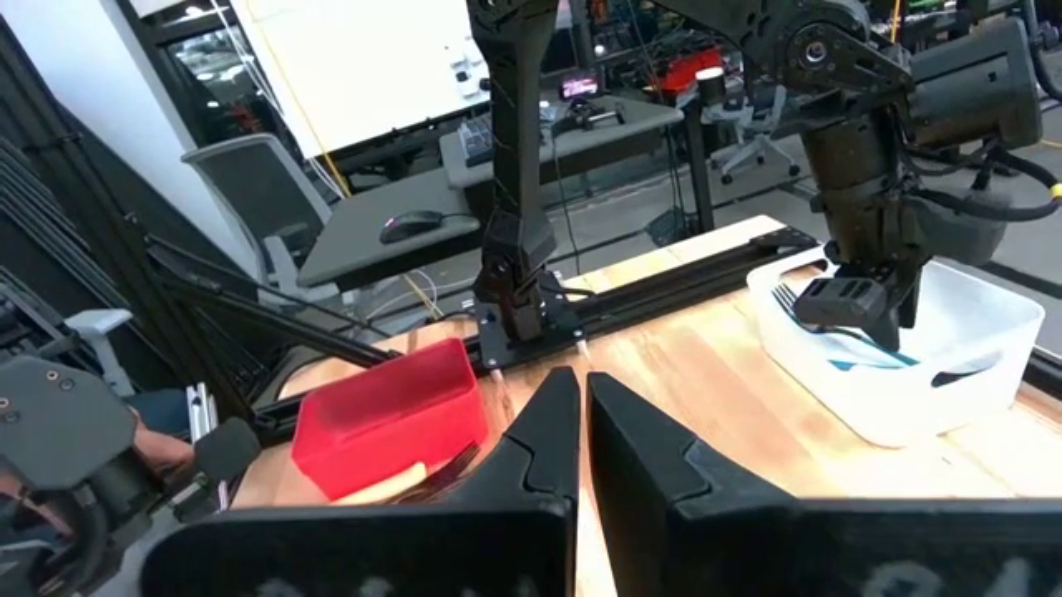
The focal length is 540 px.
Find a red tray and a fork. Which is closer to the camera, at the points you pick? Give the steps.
Red tray: pixel (422, 423), depth ≈ 50.8 cm
Fork: pixel (908, 362), depth ≈ 40.6 cm
Depths: 40.6 < 50.8
Closer to the camera: fork
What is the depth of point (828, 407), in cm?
45.6
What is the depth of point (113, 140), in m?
2.686
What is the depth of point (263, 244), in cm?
217.2
